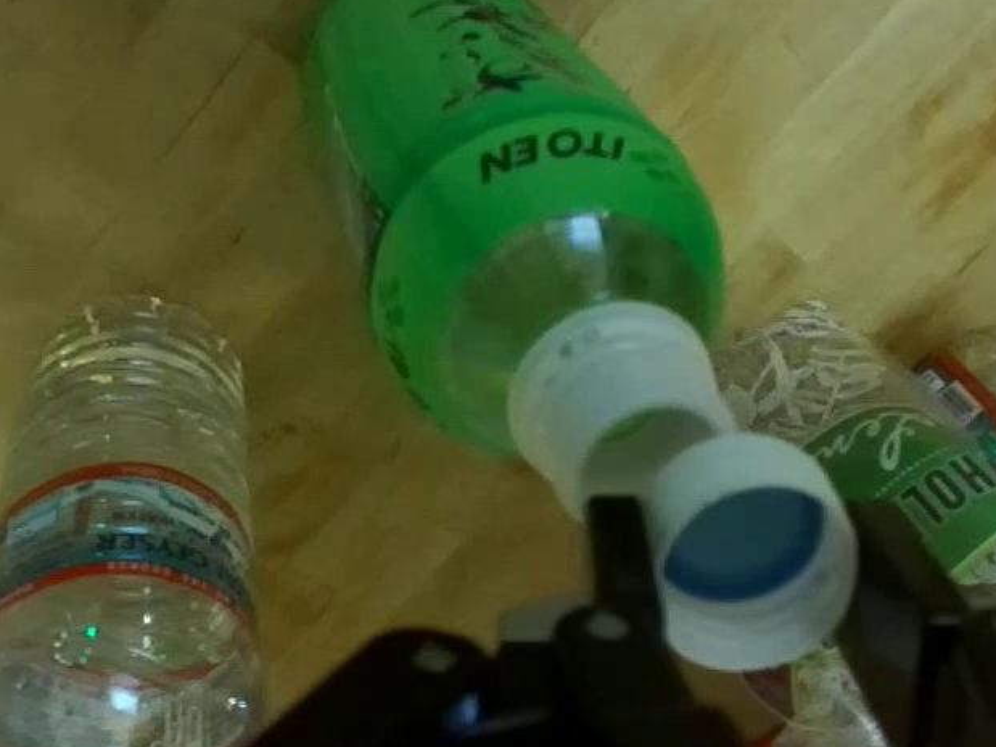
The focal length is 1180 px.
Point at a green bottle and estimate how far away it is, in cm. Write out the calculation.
Pixel: (517, 190)
Edges: (405, 384), (720, 246)
Size in the image = sqrt((720 - 405)^2 + (384 - 246)^2) = 344 px
Real size ≈ 5.8 cm
Depth = focal length * real size / size in the image = 1180 * 5.8 / 344 = 19.9 cm
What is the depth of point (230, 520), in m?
0.276
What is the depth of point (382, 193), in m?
0.207
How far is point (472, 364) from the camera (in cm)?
19.0
